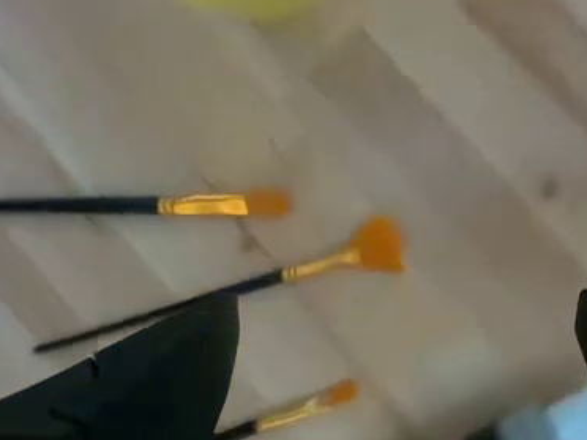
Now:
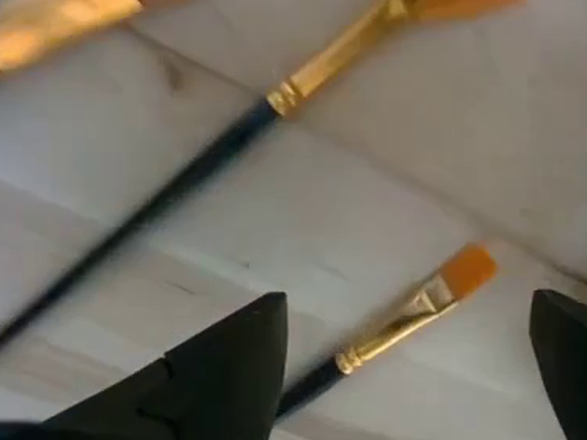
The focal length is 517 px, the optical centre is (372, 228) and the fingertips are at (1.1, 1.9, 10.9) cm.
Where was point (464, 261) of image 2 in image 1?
[343, 385]
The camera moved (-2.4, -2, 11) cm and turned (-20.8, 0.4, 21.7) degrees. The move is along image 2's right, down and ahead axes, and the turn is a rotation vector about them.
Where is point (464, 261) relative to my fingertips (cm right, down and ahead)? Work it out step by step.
In image 1: (343, 385)
Lens distortion: small
Corrected for the turn = (343, 385) rotated by (20.8, -0.4, -21.7) degrees = (364, 197)
Shift in x = 364 - 464 = -100 px
Pixels from centre = 364 - 372 = -8 px
Depth = (focal length × move right - pixels from centre × move ahead) / shift = (517 × (-2.4) - (-8) × 11) / (-100) = (-1240.8 - (-88)) / (-100) = -1152.8 / (-100) = 11.5 cm
Right of the camera = (x - centre x) × depth / focal length = (464 - 372) × 11.5 / 517 = 2.0 cm
Down from the camera = (y - centre y) × depth / focal length = (261 - 228) × 11.5 / 517 = 0.7 cm
Offset = (right, down, depth) - fingertips = (2.0, 0.7, 11.5) - (1.1, 1.9, 10.9) = (0.9, -1.2, 0.6) cm
Between the fingers? maybe
